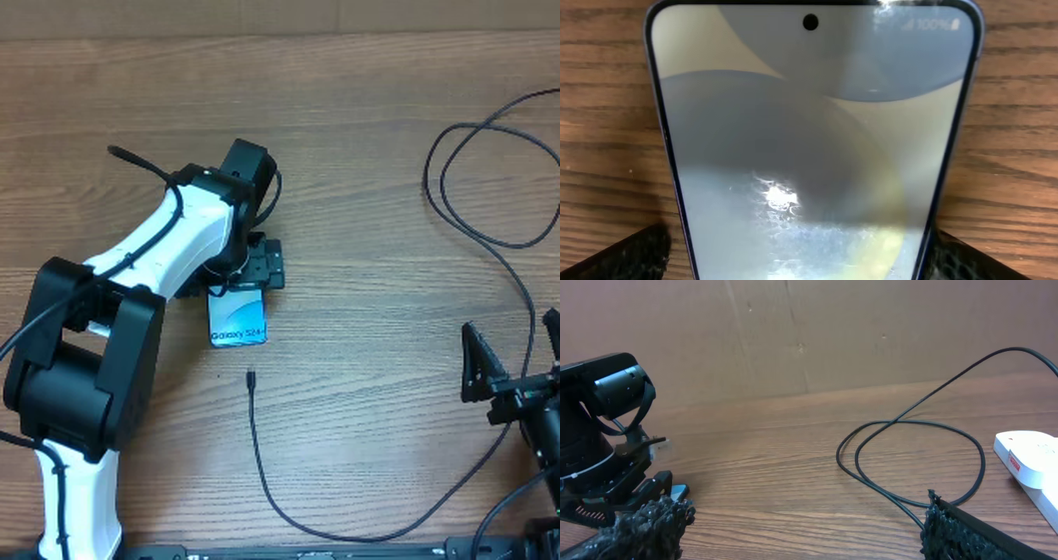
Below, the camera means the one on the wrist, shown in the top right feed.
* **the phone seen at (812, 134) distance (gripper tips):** 44 millimeters.
